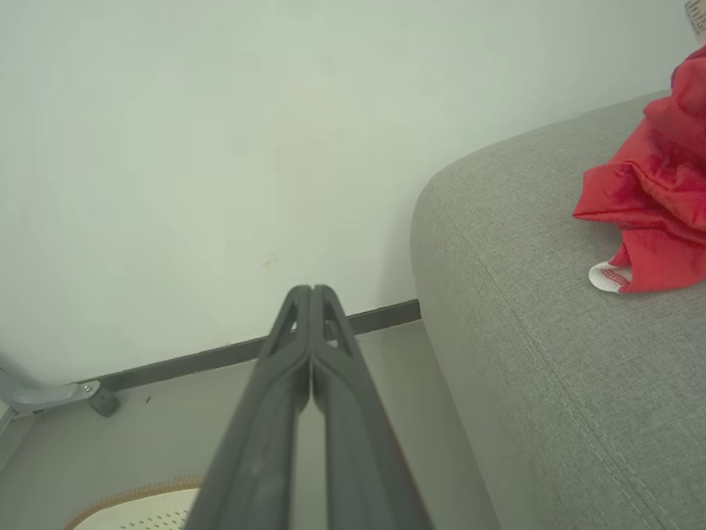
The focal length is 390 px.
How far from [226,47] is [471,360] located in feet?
1.544

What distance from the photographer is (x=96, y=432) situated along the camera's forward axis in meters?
0.748

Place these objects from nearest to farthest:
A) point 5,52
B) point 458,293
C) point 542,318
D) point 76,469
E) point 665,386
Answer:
point 665,386, point 542,318, point 458,293, point 5,52, point 76,469

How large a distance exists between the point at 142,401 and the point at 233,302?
12.71 inches

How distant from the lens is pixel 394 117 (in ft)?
1.824

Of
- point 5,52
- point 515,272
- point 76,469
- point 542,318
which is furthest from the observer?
point 76,469

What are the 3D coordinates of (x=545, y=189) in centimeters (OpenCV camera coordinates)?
(17.1, -6.7, 36.2)

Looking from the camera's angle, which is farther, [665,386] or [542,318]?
[542,318]

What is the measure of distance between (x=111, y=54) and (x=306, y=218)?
33.9cm

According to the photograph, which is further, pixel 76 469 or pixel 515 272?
pixel 76 469

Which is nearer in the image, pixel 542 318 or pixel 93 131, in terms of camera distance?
pixel 542 318

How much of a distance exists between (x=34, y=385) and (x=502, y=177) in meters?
1.030

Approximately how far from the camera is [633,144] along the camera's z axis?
251mm

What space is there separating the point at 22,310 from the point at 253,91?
0.627m

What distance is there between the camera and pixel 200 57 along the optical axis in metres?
0.501

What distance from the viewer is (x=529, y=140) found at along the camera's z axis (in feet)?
1.520

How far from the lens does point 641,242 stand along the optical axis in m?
0.249

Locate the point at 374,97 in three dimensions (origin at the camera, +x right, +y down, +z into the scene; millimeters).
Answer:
(27, -225, 540)

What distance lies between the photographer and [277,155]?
57.6cm

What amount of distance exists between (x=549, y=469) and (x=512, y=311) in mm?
110

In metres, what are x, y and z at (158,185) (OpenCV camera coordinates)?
(-0.302, -0.124, 0.590)

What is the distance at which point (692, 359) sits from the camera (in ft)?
0.671

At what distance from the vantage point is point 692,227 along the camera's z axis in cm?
22.1
